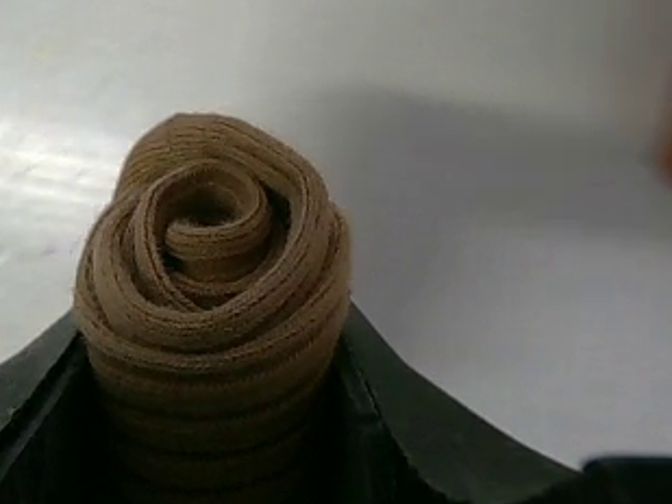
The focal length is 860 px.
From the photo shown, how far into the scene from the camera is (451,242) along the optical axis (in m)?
0.219

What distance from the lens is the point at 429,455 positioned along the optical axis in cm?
8.0

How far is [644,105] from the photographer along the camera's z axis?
206 millimetres

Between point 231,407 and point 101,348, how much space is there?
18 millimetres

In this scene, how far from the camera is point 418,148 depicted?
0.690ft

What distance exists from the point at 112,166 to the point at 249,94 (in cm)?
4.0

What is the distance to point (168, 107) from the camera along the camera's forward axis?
0.680 ft

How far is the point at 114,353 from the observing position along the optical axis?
0.104 meters

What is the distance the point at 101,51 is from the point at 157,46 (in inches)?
0.56

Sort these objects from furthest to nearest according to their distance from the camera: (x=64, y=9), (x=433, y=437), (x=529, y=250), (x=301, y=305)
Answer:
(x=529, y=250)
(x=64, y=9)
(x=301, y=305)
(x=433, y=437)

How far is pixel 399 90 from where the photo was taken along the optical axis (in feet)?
0.672

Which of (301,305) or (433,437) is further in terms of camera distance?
(301,305)

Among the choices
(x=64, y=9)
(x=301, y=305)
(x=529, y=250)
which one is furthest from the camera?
(x=529, y=250)

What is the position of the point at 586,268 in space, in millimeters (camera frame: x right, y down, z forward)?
(62, 4, 221)

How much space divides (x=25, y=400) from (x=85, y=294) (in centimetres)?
2.3

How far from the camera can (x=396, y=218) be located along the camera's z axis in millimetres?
217

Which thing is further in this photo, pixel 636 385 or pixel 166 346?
pixel 636 385

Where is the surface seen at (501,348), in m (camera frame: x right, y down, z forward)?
(0.043, 0.025, 0.231)

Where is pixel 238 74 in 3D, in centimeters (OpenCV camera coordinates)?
(-2.4, -4.3, 20.4)

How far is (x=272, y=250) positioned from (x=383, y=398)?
0.028 meters

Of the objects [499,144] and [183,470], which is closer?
[183,470]

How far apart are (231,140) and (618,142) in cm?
11.9

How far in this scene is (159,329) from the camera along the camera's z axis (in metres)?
0.102
